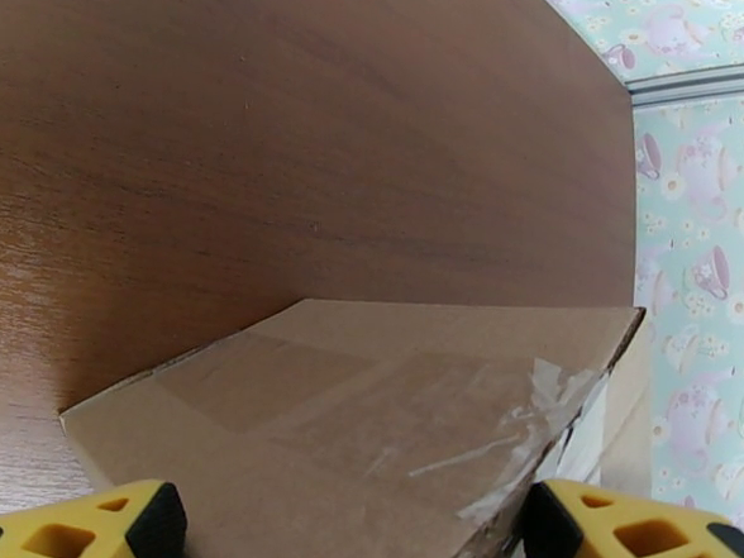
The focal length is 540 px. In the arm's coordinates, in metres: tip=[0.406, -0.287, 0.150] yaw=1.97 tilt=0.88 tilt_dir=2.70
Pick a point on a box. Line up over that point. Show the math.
Box: at (351, 449)
Going straight down, the gripper lands at: (371, 500)
Gap right in the image ≈ 0.014 m, after correcting for the viewing angle (in raw pixels, the point is left of the landing spot)
Gap up in the image ≈ 0.002 m
Image right, in the arm's axes = (cos(yaw), sin(yaw)) = (cos(1.97), sin(1.97)) = (-0.389, 0.921)
Image up, in the arm's axes = (-sin(yaw), cos(yaw)) = (-0.921, -0.389)
Move = gap right * image right + gap up * image up = 0.014 * (-0.389, 0.921) + 0.002 * (-0.921, -0.389) = (-0.007, 0.012) m
New position = tip + move = (0.406, -0.287) + (-0.007, 0.012) = (0.399, -0.275) m
Distance to move = sqrt((-0.007)^2 + 0.012^2) = 0.014 m
Lined up before the move (within 0.02 m)? 0.014 < 0.02, so yes
